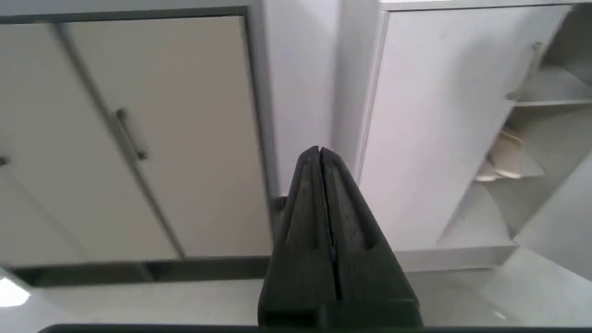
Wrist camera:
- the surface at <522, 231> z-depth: 82.3 cm
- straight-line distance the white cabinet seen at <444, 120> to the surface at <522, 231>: 53.3 cm
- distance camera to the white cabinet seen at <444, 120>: 52.1 cm
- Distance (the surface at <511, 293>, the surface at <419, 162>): 65.0 cm
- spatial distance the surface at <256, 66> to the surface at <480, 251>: 93.4 cm
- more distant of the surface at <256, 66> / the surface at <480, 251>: the surface at <480, 251>
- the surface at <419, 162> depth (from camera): 59.5 cm
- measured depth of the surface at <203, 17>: 38.4 cm
